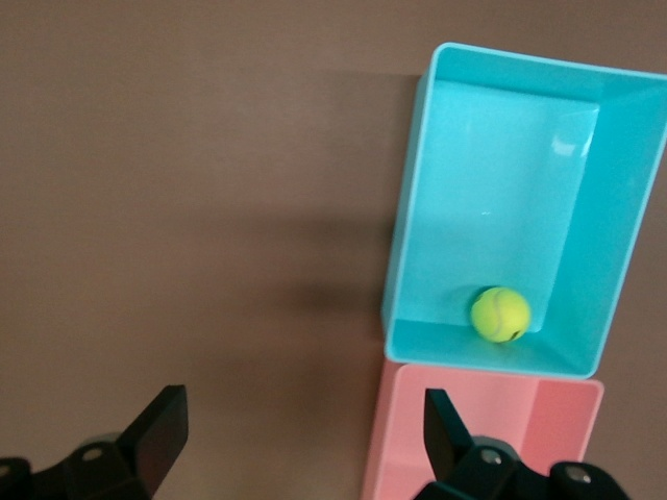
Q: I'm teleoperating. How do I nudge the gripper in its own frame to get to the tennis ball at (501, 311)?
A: Right 8.3 inches, down 1.9 inches, forward 12.3 inches
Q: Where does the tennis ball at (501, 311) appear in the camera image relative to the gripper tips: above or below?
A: Above
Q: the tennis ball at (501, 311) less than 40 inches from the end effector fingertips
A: Yep
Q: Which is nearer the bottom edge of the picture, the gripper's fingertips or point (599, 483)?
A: Point (599, 483)
